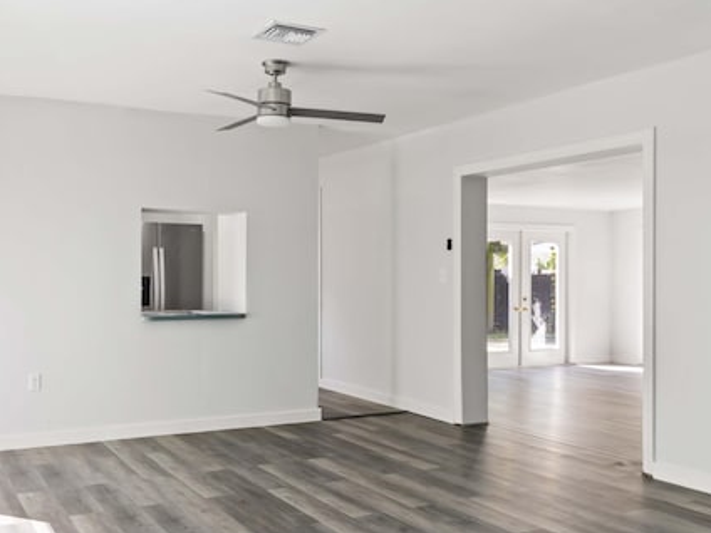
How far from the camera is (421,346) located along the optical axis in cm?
704

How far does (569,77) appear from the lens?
17.3ft

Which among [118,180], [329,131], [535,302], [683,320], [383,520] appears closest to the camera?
[383,520]

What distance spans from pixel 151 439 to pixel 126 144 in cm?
221

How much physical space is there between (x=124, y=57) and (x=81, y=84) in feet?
2.48

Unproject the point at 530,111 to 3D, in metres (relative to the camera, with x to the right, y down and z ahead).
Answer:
(1.25, -1.11, 5.92)

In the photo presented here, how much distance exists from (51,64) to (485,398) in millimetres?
4252

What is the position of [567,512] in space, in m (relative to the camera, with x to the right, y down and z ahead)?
(1.10, 1.28, 4.21)

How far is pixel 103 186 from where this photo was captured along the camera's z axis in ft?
19.1

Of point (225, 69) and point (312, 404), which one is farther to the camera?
point (312, 404)

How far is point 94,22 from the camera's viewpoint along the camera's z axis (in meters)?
3.99

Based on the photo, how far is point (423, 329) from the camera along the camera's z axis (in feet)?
23.0

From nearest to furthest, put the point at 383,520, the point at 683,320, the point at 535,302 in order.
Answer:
the point at 383,520, the point at 683,320, the point at 535,302

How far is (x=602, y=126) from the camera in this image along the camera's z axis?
17.5 ft

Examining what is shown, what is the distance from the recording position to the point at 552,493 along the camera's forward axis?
456 cm

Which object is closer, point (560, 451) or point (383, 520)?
point (383, 520)

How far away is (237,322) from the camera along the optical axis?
637 centimetres

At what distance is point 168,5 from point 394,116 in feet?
9.46

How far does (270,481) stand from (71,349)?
6.47 ft

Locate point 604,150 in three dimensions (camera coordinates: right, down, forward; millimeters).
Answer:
(1606, -752, 5366)

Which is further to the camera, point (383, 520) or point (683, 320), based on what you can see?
point (683, 320)

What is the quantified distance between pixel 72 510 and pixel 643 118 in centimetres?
403

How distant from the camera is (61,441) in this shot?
220 inches
